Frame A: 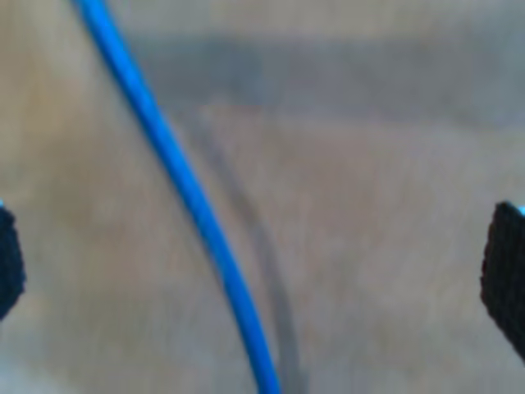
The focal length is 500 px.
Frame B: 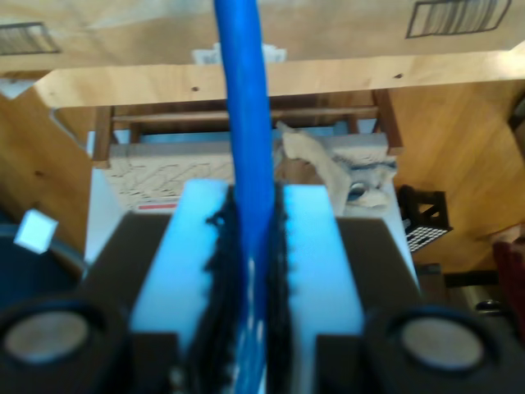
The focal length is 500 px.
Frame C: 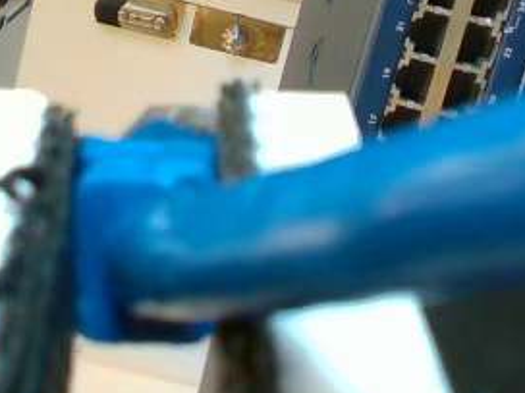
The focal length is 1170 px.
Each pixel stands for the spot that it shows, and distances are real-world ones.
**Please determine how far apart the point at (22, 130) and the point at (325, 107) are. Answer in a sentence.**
The Euclidean distance from the point at (22, 130) to the point at (325, 107) measures 2.6 centimetres.

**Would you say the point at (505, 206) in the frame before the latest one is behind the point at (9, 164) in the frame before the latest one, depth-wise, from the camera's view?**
yes

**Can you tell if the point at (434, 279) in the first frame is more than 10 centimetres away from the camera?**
yes

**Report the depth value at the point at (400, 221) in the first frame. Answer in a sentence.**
From where the picture was taken, the point at (400, 221) in the first frame is about 20.4 centimetres away.

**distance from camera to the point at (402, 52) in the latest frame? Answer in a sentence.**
From where the picture was taken, the point at (402, 52) in the latest frame is about 33.7 centimetres away.

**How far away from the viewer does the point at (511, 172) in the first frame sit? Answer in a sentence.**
The point at (511, 172) in the first frame sits 19.7 centimetres from the camera.

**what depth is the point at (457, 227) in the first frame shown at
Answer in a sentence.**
In camera coordinates, the point at (457, 227) in the first frame shown has a depth of 20.4 centimetres.

